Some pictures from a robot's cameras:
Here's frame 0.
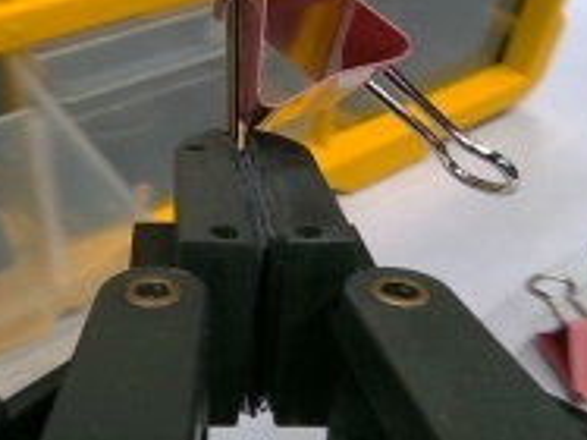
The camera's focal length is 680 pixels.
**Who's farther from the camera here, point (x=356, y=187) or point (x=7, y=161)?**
point (x=356, y=187)

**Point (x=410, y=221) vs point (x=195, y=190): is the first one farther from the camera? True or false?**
true

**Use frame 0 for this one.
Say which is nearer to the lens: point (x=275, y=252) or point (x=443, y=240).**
point (x=275, y=252)

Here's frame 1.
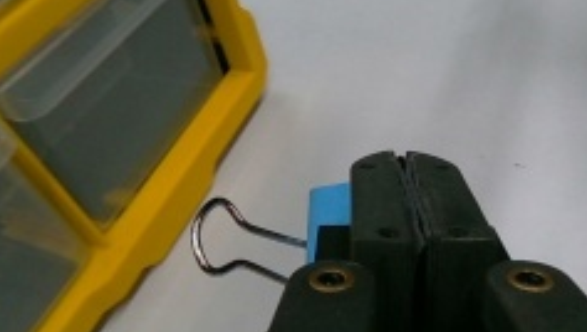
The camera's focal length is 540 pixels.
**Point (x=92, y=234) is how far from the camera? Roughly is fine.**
230mm

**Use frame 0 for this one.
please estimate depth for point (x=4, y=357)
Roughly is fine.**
219mm

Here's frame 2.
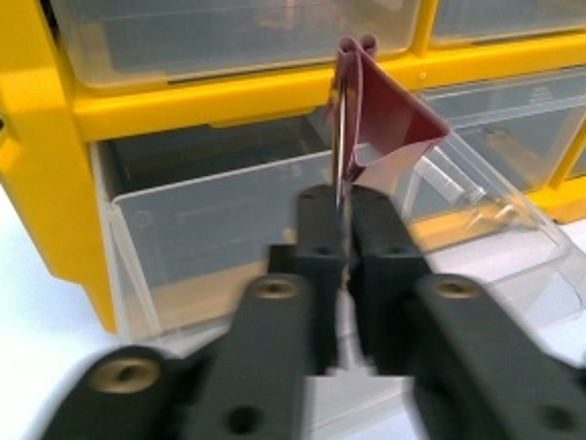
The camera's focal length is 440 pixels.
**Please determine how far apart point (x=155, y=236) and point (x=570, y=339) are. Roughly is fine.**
202mm

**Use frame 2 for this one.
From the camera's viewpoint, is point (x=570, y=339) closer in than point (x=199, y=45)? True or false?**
false

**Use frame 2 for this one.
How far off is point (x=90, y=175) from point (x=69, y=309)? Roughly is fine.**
111mm

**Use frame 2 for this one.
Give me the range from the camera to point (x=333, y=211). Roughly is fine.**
103mm

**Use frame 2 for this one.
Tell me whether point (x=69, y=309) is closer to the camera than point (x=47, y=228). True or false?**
false

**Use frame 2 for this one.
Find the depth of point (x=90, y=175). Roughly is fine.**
137mm

